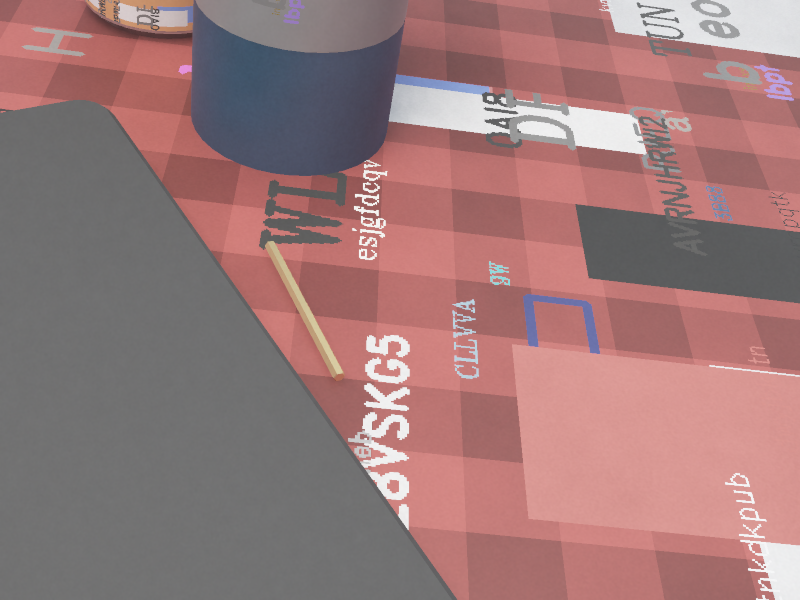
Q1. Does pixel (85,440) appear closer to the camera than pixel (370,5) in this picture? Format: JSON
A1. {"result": true}

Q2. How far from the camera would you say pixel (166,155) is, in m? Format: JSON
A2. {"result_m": 0.317}

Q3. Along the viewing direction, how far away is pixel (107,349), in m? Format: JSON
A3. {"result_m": 0.241}

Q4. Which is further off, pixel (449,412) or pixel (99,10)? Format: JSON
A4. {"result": "pixel (99,10)"}

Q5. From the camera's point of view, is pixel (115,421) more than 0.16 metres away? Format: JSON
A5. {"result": true}

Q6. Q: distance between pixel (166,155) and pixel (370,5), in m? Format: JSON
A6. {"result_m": 0.074}

